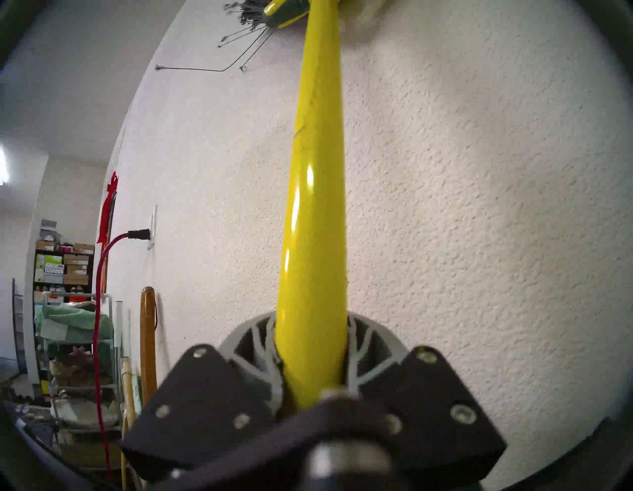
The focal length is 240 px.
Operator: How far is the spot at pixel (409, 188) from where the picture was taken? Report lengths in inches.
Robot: around 7.0 inches
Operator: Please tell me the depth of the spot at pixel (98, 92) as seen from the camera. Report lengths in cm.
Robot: around 196.9 centimetres
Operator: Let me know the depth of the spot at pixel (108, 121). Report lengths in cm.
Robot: around 239.3 centimetres
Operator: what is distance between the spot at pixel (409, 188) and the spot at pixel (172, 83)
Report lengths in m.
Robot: around 1.041 metres
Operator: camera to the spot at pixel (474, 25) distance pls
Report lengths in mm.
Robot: around 149 millimetres
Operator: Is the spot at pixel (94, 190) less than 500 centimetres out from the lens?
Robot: yes
